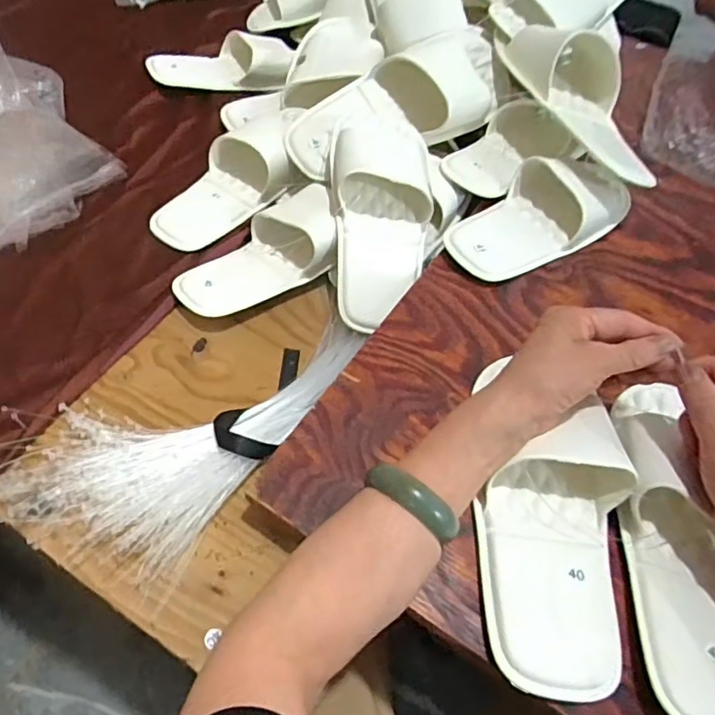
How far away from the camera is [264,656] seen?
0.292 meters

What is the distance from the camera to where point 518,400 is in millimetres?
359

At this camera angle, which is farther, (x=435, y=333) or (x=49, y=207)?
(x=49, y=207)

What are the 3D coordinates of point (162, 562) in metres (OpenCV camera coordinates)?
(-0.142, 0.149, 0.403)

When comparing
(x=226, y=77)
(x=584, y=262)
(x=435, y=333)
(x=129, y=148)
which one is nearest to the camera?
(x=435, y=333)

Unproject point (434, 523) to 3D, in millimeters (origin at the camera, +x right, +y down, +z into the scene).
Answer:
(46, 100, 346)

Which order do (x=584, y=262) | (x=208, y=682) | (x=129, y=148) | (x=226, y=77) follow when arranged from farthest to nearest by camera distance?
(x=226, y=77), (x=129, y=148), (x=584, y=262), (x=208, y=682)

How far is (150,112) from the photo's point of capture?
0.719 m

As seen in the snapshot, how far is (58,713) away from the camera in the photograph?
0.829 m

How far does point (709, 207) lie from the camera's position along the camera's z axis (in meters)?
0.662

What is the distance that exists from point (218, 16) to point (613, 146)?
0.658 metres

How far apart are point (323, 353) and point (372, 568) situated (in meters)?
0.247

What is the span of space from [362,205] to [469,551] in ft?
1.079

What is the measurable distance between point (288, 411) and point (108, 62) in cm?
64.0

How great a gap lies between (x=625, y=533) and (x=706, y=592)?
0.056 metres

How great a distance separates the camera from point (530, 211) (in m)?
0.595

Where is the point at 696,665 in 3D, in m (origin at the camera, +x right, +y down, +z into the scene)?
(0.201, 0.183, 0.350)

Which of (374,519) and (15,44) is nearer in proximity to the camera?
(374,519)

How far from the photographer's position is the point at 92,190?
62.2 centimetres

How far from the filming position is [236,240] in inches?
23.67

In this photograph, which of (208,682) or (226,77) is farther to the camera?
(226,77)

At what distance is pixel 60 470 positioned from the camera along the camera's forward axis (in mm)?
419

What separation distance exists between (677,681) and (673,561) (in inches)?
3.00
